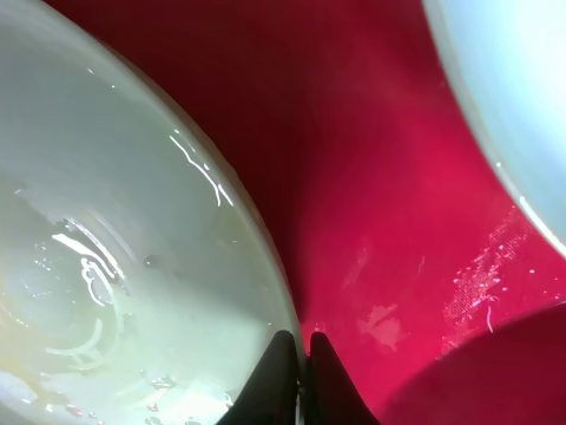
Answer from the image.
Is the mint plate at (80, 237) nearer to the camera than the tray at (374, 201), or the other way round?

That would be the tray.

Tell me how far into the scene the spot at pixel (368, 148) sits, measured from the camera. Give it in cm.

8.4 centimetres, roughly.

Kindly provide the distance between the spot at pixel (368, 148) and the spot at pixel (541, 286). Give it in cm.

Somewhere around 5.2 centimetres.

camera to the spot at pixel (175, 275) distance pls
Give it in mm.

Somewhere near 109 millimetres.

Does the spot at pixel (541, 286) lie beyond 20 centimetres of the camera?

Nope.

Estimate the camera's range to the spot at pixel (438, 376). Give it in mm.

About 105 millimetres from the camera.

